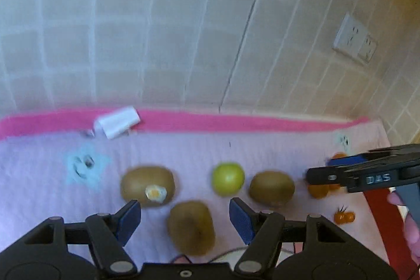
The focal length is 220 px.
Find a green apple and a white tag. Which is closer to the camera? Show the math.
Green apple: at (227, 179), depth ≈ 29.0 cm
White tag: at (118, 121), depth ≈ 31.9 cm
Depths: 29.0 < 31.9
Closer: green apple
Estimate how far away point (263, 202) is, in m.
0.298
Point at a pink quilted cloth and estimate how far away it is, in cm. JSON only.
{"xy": [22, 180], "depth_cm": 22.1}
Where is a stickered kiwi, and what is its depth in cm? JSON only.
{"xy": [147, 185], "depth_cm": 25.0}
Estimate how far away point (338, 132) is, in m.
0.468
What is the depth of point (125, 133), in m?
0.336
